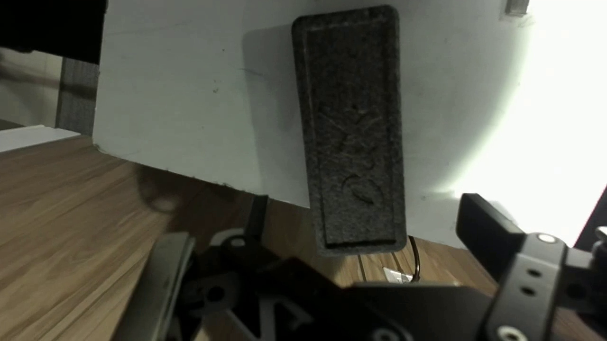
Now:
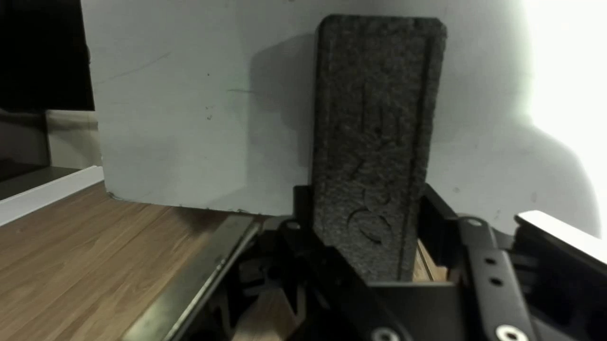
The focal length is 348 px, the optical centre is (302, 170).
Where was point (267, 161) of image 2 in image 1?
[262, 141]
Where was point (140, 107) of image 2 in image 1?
[147, 67]
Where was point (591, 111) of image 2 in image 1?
[543, 149]
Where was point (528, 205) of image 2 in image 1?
hidden
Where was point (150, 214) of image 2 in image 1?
[100, 184]
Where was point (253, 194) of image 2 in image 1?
[242, 171]
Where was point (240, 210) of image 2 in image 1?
[225, 184]
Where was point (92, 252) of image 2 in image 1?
[28, 214]
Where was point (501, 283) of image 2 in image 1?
on the gripper
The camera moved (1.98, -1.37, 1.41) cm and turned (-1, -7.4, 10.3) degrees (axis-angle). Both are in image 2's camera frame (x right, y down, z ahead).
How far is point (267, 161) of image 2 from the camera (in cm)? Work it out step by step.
In image 1: (262, 141)
Lens distortion: small
Corrected for the turn = (262, 141) rotated by (1, 7.4, -10.3) degrees = (302, 139)
Parallax in x = 302 - 267 = 35 px
Pixels from centre = 302 - 302 = 0 px
Depth = (focal length × move right - pixels from centre × move ahead) / parallax = (348 × 1.98 - 0 × 1.41) / 35 = (689.04 - 0) / 35 = 689.04 / 35 = 19.7 cm
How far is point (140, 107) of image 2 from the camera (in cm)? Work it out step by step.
In image 1: (147, 67)
Lens distortion: small
Corrected for the turn = (147, 67) rotated by (1, 7.4, -10.3) degrees = (182, 90)
Parallax in x = 182 - 140 = 42 px
Pixels from centre = 182 - 302 = -120 px
Depth = (focal length × move right - pixels from centre × move ahead) / parallax = (348 × 1.98 - (-120) × 1.41) / 42 = (689.04 - (-169.2)) / 42 = 858.24 / 42 = 20.4 cm
